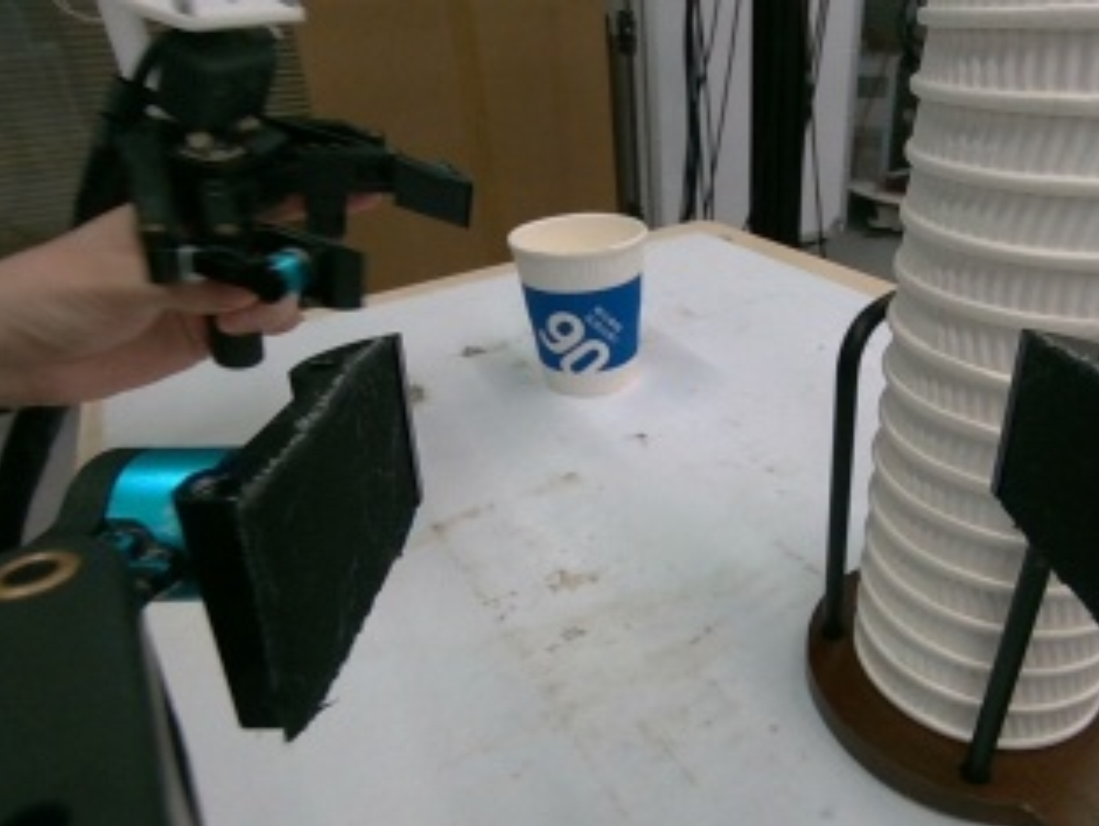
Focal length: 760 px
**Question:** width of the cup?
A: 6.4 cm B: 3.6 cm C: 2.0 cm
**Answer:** A: 6.4 cm

